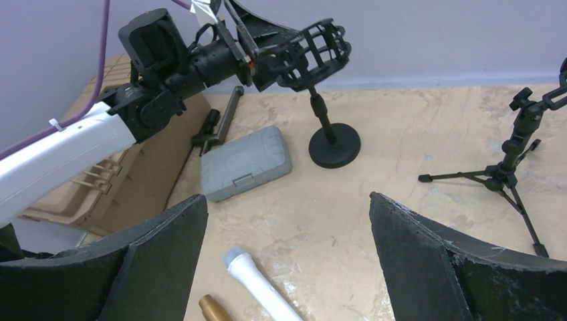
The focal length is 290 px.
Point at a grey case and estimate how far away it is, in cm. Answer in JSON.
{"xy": [249, 162], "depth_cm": 61.3}
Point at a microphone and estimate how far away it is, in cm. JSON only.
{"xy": [239, 263], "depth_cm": 49.6}
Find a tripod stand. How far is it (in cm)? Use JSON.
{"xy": [501, 173], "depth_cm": 40.9}
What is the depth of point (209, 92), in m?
0.88
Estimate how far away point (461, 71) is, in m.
0.60
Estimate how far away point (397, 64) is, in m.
0.63
